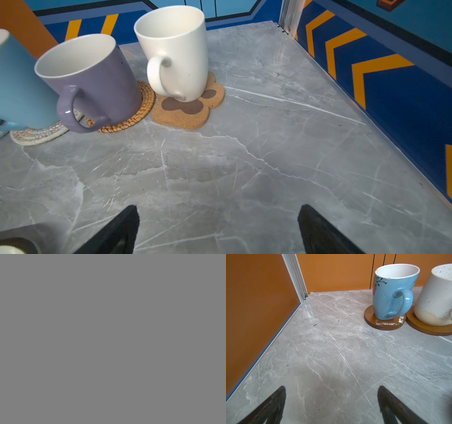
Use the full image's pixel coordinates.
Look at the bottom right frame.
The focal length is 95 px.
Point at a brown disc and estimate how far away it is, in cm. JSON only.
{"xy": [384, 323], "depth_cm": 25.3}
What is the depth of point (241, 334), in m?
0.234
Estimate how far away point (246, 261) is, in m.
0.250
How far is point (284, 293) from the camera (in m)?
0.390
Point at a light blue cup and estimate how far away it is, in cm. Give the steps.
Pixel: (390, 293)
Edges: (372, 288), (412, 294)
Apparent span = √((412 - 372)² + (294 - 288)²) = 40 px
True span ≈ 8.0 cm
Distance from the camera = focal length · true span / apparent span = 95 · 8.0 / 40 = 19.0 cm
